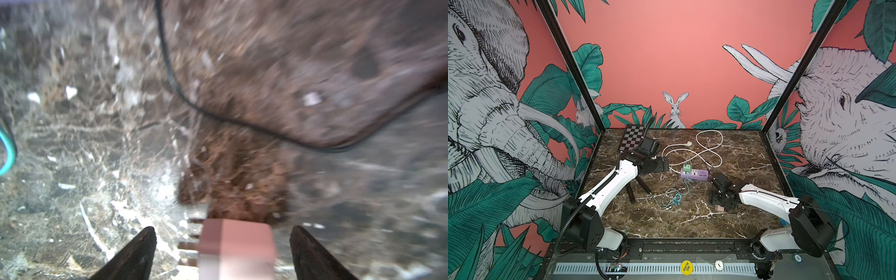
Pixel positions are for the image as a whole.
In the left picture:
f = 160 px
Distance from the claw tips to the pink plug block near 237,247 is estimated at 1 centimetre.
